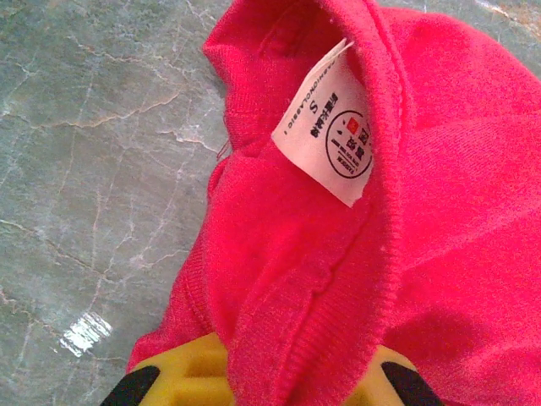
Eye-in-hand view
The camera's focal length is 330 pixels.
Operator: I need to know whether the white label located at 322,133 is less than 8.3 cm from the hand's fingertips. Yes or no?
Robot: Yes.
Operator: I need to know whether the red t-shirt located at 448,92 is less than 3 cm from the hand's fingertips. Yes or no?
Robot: No.
